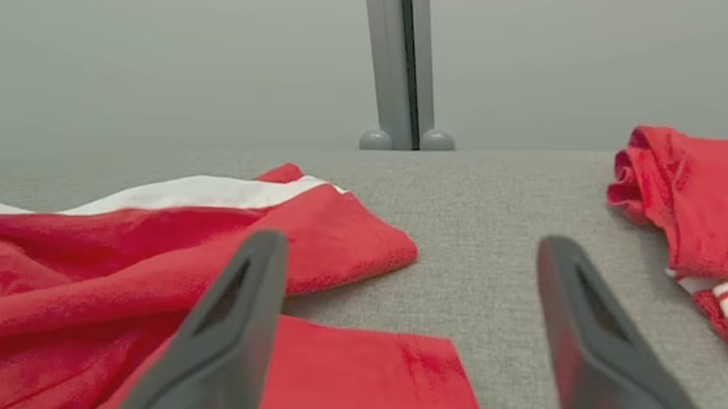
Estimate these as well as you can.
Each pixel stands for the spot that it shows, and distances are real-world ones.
Euclidean point (120, 18)–point (570, 35) = 490 mm
range to point (567, 314) = 88 mm
depth to point (552, 99) = 689 mm
proximity winner point (12, 150) vs point (699, 365) = point (699, 365)
lens-to-point (570, 35) distance = 648 mm
point (120, 18) z-depth = 738 mm
